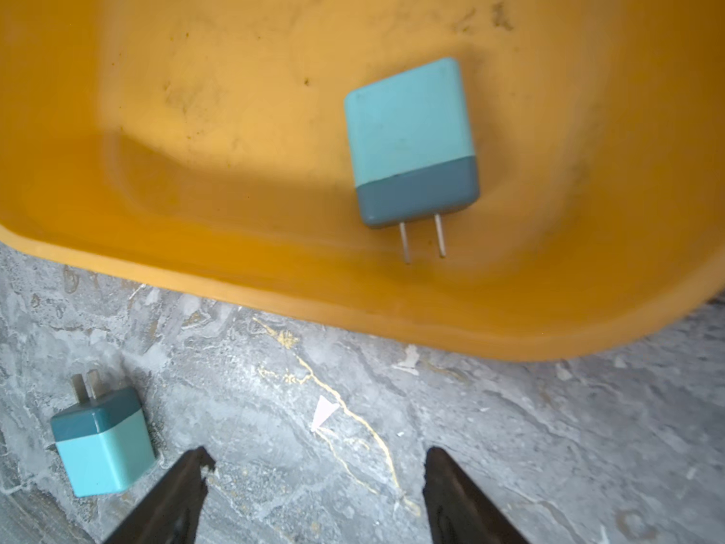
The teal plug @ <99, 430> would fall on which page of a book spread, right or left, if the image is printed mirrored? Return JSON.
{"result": "right"}
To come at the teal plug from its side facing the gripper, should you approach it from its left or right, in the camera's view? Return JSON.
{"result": "right"}
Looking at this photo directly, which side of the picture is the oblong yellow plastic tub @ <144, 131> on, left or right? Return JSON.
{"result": "left"}
